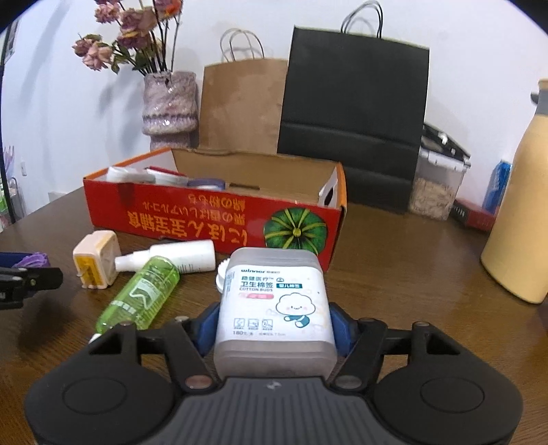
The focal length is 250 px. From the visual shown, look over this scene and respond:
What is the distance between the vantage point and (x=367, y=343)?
3.03 inches

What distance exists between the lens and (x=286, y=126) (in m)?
0.416

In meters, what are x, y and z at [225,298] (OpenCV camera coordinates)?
(-0.025, 0.026, 0.125)

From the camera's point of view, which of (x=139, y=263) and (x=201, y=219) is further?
(x=201, y=219)

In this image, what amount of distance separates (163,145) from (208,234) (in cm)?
37.3

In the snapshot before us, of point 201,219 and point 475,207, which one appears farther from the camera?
point 475,207

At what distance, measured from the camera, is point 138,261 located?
0.205m

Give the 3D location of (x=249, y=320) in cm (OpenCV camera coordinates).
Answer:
(-1.1, 3.3, 11.2)

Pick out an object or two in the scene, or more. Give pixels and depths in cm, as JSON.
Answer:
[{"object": "cotton-bud box", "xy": [274, 301], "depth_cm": 12.2}]

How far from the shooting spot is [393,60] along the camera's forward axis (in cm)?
31.0

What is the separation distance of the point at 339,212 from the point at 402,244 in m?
0.161

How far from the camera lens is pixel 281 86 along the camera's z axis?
426 mm

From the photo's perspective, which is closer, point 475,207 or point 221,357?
point 221,357

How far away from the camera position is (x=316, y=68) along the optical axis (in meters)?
0.357

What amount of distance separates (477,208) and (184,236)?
554mm

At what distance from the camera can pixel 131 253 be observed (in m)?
0.247

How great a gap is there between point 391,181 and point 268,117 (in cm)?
26.3

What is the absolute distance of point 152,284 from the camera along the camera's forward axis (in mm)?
168
